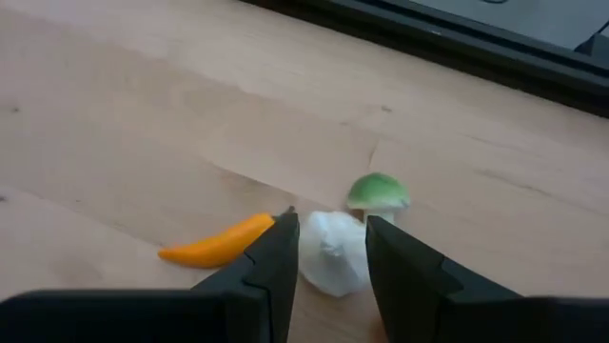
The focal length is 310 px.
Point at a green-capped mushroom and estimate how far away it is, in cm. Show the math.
Position in the image: (377, 193)
Edges: (356, 181), (396, 211)
Apparent span = √((396 - 356)² + (211 - 181)²) = 50 px
Actual span ≈ 2.2 cm
Distance = focal length · actual span / apparent span = 310 · 2.2 / 50 = 13.6 cm
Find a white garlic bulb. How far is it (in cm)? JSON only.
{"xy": [332, 250], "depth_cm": 12.6}
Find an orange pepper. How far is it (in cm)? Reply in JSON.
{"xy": [219, 241], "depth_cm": 13.5}
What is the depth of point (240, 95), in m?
0.18
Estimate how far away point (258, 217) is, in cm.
13.9
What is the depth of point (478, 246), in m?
0.15
